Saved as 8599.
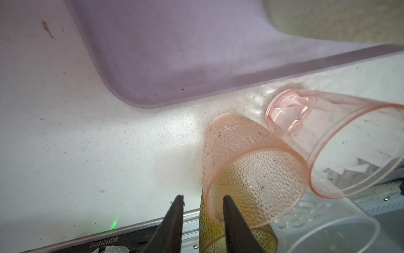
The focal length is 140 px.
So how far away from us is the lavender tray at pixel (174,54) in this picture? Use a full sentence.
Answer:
The z-distance from the camera to the lavender tray at pixel (174,54) is 12.2 cm.
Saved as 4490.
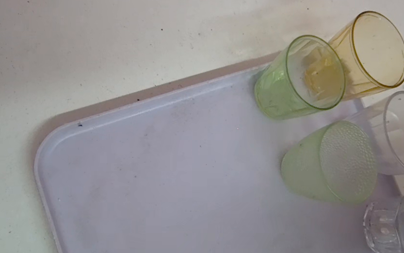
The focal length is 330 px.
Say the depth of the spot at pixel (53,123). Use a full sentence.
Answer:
From the lens, the spot at pixel (53,123) is about 29.5 cm away.
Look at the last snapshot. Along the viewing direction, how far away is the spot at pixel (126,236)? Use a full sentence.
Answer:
The scene depth at the spot at pixel (126,236) is 29.3 cm.
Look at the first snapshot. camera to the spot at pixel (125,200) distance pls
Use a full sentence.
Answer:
The spot at pixel (125,200) appears at a camera distance of 19.2 cm.
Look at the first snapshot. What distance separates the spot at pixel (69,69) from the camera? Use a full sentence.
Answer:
The spot at pixel (69,69) is at a depth of 12.0 cm.
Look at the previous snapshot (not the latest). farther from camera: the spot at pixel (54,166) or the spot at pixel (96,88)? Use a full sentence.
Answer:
Ranking the spot at pixel (54,166) and the spot at pixel (96,88) by depth, the farther comes out as the spot at pixel (54,166).
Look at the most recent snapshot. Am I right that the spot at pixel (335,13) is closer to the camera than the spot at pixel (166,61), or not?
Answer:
no
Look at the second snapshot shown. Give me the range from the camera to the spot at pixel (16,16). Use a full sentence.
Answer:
The distance between the lens and the spot at pixel (16,16) is 30.3 cm.
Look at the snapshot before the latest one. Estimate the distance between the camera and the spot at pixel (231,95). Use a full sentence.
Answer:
The camera sees the spot at pixel (231,95) at a depth of 14.6 cm.
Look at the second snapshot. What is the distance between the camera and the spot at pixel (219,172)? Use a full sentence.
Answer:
Seen from the camera, the spot at pixel (219,172) lies at a depth of 33.7 cm.
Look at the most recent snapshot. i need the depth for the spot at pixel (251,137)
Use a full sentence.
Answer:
As far as I can tell, the spot at pixel (251,137) is 36.0 cm from the camera.
